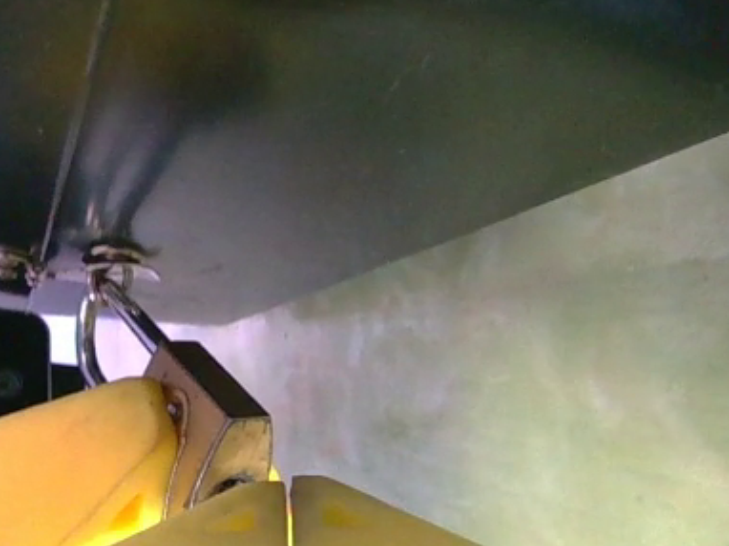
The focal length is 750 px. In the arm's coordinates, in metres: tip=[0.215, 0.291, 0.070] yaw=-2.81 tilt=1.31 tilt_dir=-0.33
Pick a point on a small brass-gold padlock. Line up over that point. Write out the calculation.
Small brass-gold padlock: pixel (214, 422)
Spot straight below the gripper: (655, 485)
Error right in the image ≈ -0.013 m
Error up in the image ≈ 0.011 m
Image right, in the arm's axes = (cos(yaw), sin(yaw)) = (cos(-2.81), sin(-2.81)) = (-0.946, -0.326)
Image up, in the arm's axes = (-sin(yaw), cos(yaw)) = (0.326, -0.946)
Move = error right × image right + error up × image up = -0.013 × (-0.946, -0.326) + 0.011 × (0.326, -0.946) = (0.016, -0.006) m
Target = tip + move = (0.215, 0.291) + (0.016, -0.006) = (0.231, 0.285) m
Distance to move = √(0.016² + (-0.006)²) = 0.017 m
Lined up already (within 0.02 m)? 0.017 < 0.02, so yes
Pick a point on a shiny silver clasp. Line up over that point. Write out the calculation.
Shiny silver clasp: pixel (117, 273)
Spot straight below the gripper: (655, 485)
Error right in the image ≈ -0.069 m
Error up in the image ≈ 0.040 m
Image right, in the arm's axes = (cos(yaw), sin(yaw)) = (cos(-2.81), sin(-2.81)) = (-0.946, -0.326)
Image up, in the arm's axes = (-sin(yaw), cos(yaw)) = (0.326, -0.946)
Move = error right × image right + error up × image up = -0.069 × (-0.946, -0.326) + 0.040 × (0.326, -0.946) = (0.078, -0.015) m
Target = tip + move = (0.215, 0.291) + (0.078, -0.015) = (0.293, 0.276) m
Distance to move = √(0.078² + (-0.015)²) = 0.079 m
Lined up already (within 0.02 m)? 0.079 ≥ 0.02, so no
